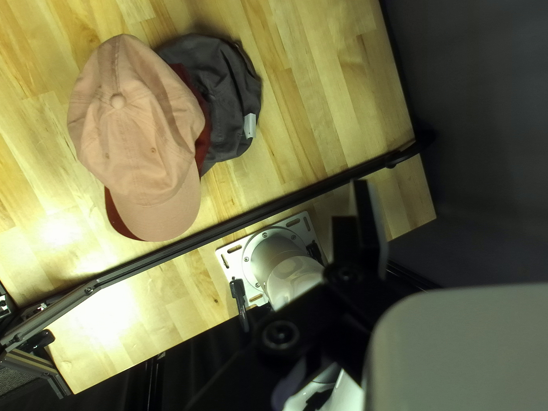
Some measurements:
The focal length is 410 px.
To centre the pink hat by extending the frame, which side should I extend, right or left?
left
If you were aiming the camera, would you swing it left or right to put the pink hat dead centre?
left
